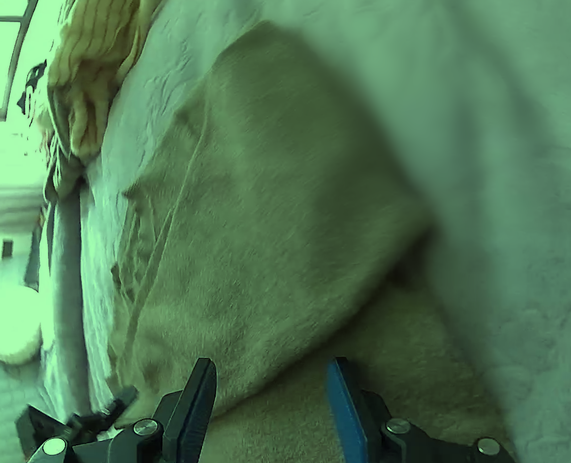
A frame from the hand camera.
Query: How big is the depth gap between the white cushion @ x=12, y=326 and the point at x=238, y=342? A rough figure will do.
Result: Depth difference is 0.85 meters.
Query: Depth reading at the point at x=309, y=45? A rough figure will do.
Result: About 0.14 meters.
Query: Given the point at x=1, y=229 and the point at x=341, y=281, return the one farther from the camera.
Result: My answer is the point at x=1, y=229.
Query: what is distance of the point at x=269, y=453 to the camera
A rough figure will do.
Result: I'd estimate 0.14 meters.
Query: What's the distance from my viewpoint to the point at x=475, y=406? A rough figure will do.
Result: Its depth is about 0.08 meters.
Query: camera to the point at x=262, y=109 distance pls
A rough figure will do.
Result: The depth is 0.14 meters.
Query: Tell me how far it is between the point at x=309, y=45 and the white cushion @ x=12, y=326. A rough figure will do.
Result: Somewhere around 1.58 meters.
